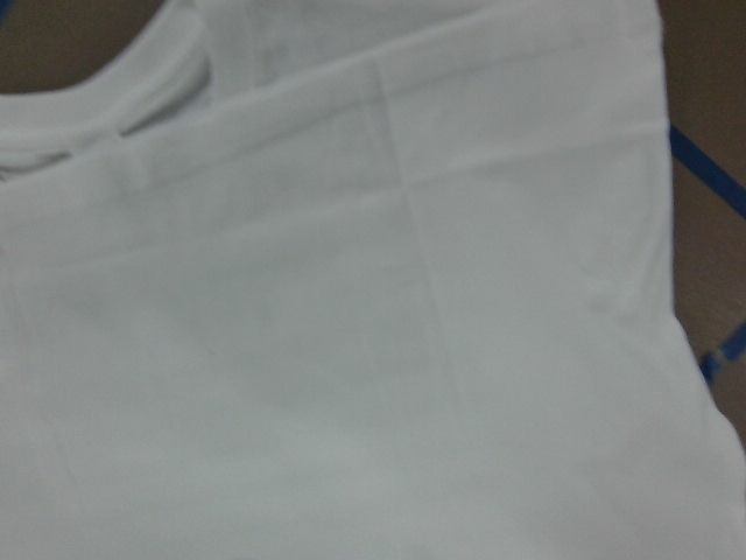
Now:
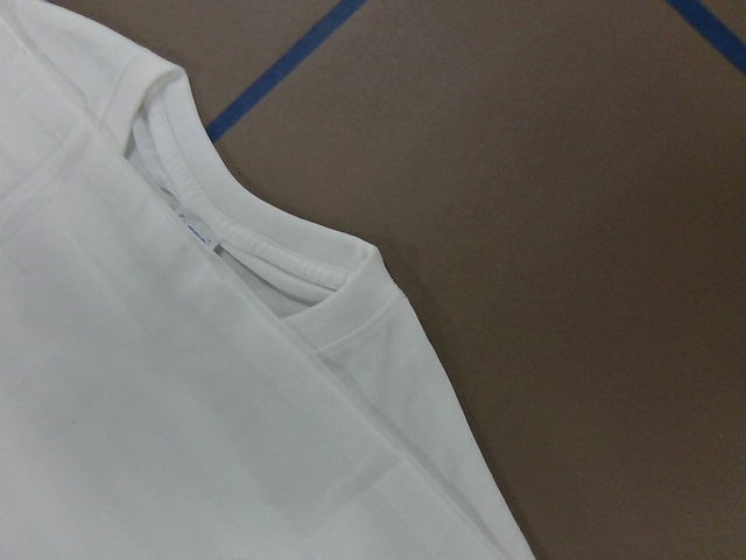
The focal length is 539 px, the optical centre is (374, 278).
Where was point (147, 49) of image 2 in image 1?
out of view
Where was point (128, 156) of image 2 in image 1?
out of view
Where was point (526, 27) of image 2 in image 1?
out of view
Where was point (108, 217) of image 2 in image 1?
out of view
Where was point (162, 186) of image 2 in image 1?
out of view
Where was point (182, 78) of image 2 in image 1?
out of view
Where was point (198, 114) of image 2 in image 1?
out of view
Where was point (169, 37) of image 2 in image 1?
out of view
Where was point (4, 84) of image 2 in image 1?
out of view
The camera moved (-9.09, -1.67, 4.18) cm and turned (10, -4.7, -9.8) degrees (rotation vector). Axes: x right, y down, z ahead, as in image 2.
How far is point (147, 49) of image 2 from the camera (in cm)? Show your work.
Same point in image 1: out of view, so can't triangulate
Depth by eye ~ 29.0 cm
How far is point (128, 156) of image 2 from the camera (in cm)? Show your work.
Same point in image 1: out of view, so can't triangulate
Depth by eye ~ 28.7 cm
